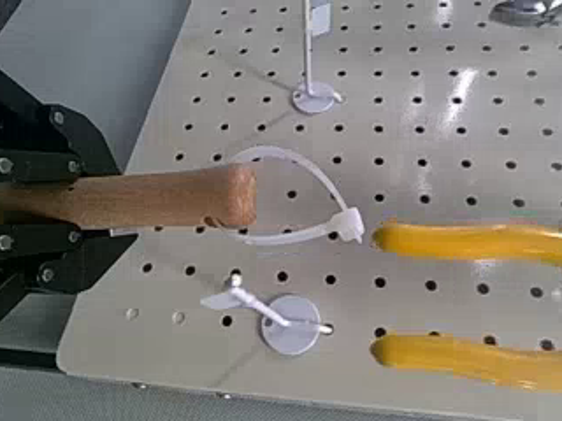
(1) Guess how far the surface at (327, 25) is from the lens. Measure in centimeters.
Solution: 24.8 cm
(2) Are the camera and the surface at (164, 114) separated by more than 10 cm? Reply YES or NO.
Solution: YES
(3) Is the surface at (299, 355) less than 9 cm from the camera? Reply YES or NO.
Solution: NO
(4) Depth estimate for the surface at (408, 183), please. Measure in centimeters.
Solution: 25.0 cm
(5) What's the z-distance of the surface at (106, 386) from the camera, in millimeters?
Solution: 246 mm
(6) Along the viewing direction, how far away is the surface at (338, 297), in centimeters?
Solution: 21.9 cm
